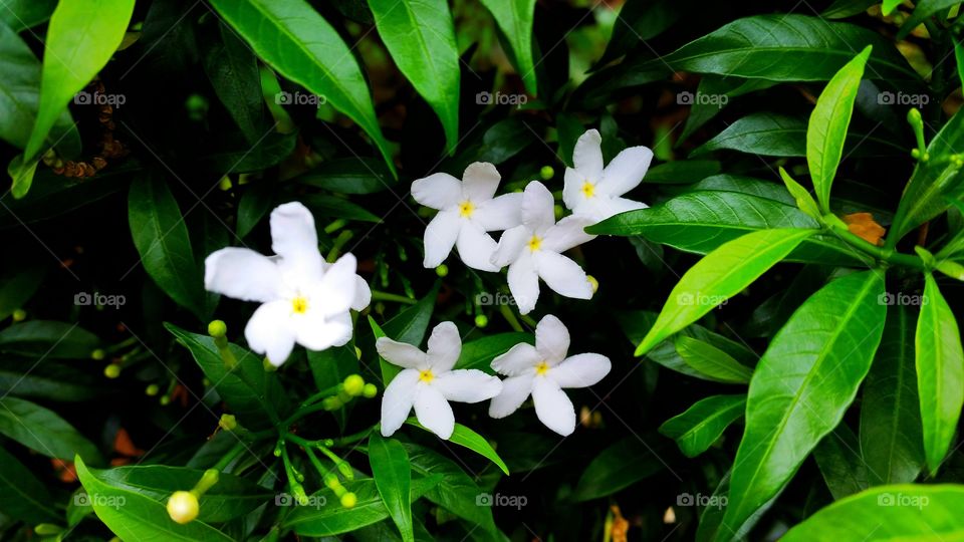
### need distance the green leaf at (786, 49) to the white petal at (296, 240)
[A] 0.069 meters [B] 0.168 meters [C] 0.108 meters [D] 0.045 meters
B

### Estimate the real-world distance between the point at (475, 106) and the light green leaf at (720, 279).
[A] 0.084 meters [B] 0.154 meters
B

### Where along the depth axis is the white jasmine-like blossom at (290, 288), counting from the camera?
[A] 0.181 meters [B] 0.605 meters [C] 0.331 meters [D] 1.107 meters
C

### What depth would a depth sensor at the camera report for the white petal at (296, 240)?
[A] 0.327 meters [B] 1.165 meters [C] 0.617 meters [D] 2.197 meters
A

### What's the distance to the green leaf at (786, 49) from the camera position?
[A] 0.216 meters [B] 0.380 meters
B

